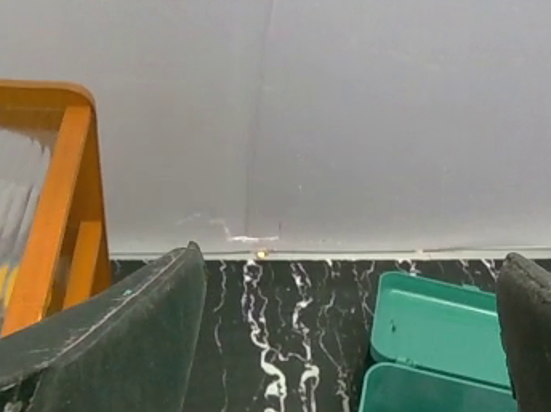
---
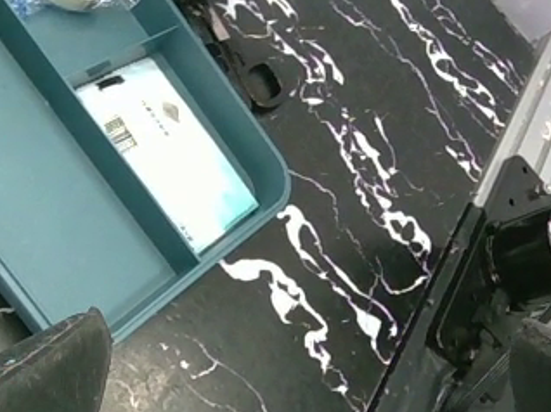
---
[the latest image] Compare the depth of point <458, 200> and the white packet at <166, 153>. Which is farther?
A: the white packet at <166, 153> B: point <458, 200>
B
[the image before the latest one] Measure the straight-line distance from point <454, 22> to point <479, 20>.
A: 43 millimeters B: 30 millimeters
B
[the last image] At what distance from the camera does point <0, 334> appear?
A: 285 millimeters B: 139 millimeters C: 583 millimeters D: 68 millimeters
A
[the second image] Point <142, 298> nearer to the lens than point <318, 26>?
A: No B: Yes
B
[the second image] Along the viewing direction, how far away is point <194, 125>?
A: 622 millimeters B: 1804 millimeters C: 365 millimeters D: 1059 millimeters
C
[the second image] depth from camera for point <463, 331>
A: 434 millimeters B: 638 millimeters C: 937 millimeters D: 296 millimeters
A
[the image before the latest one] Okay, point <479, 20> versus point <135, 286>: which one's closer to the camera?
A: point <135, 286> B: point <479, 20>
A
